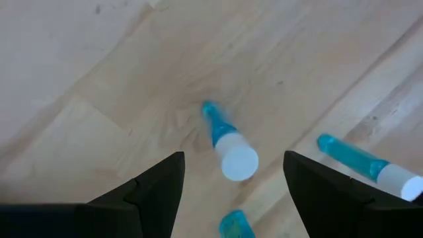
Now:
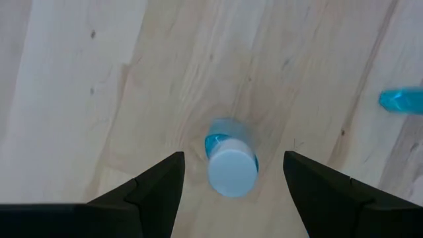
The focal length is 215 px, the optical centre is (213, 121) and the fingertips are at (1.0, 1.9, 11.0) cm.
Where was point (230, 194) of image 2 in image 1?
[234, 179]
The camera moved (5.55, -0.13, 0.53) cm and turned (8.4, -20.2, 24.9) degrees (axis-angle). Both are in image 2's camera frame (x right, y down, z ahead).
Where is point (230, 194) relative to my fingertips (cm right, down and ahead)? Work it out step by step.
Match in image 1: (234, 179)
Lens distortion: small
With the camera's turn undone = (234, 179) rotated by (-8.4, 20.2, -24.9) degrees = (354, 188)
Disparity in x = 354 - 230 = 124 px
Pixels from centre = 354 - 213 = 141 px
Depth = (focal length * move right - pixels from centre * move ahead) / disparity = (215 * 5.55 - 141 * 0.53) / 124 = (1193.25 - 74.73) / 124 = 1118.52 / 124 = 9.0 cm
Right of the camera = (x - centre x) * depth / focal length = (230 - 213) * 9.0 / 215 = 0.7 cm
Down from the camera = (y - centre y) * depth / focal length = (194 - 121) * 9.0 / 215 = 3.1 cm
Offset = (right, down, depth) - fingertips = (0.7, 3.1, 9.0) - (1.0, 1.9, 11.0) = (-0.3, 1.2, -2.0) cm
Between the fingers? yes
